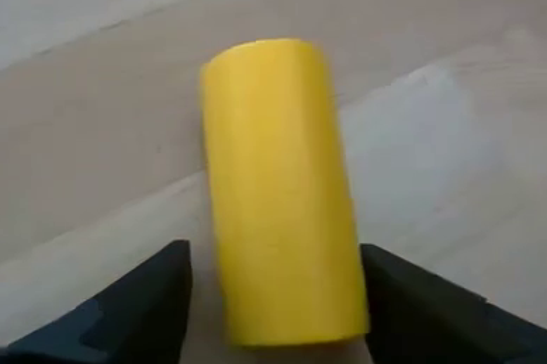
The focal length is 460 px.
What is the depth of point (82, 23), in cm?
11.9
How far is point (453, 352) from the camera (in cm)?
6.4
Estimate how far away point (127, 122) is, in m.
0.11
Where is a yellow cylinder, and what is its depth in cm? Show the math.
Position in the image: (281, 197)
Endpoints: (257, 41), (301, 342)
Apparent size = √((301 - 257)² + (342 - 41)²) = 304 px
True size ≈ 5.7 cm
Depth = focal length × true size / apparent size = 460 × 5.7 / 304 = 8.6 cm
